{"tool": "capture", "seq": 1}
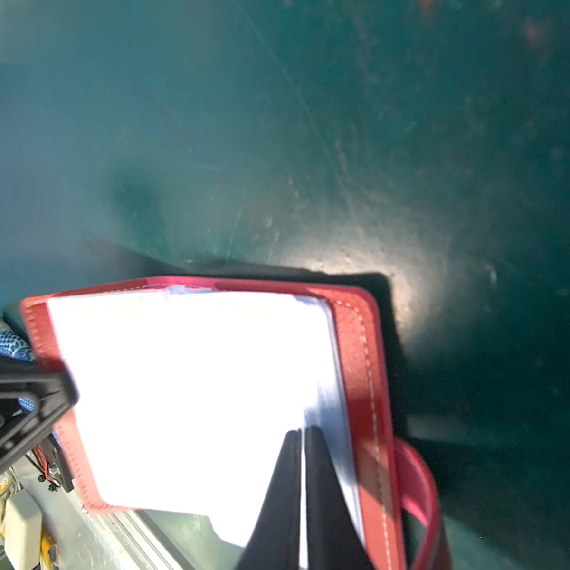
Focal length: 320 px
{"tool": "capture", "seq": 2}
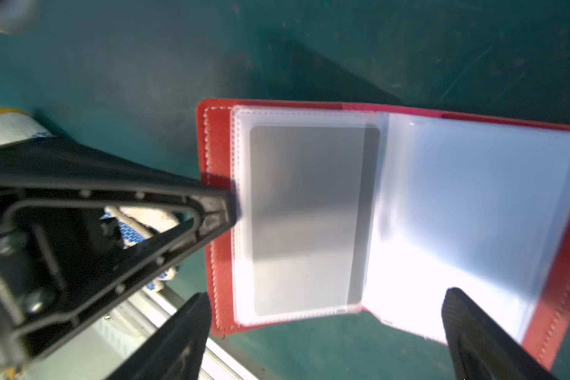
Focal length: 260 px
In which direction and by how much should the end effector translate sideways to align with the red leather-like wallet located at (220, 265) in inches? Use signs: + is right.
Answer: -1.8
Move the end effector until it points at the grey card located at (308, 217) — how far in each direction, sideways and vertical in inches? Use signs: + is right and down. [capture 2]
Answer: -0.3, -0.8
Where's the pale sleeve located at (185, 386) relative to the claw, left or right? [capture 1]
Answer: left
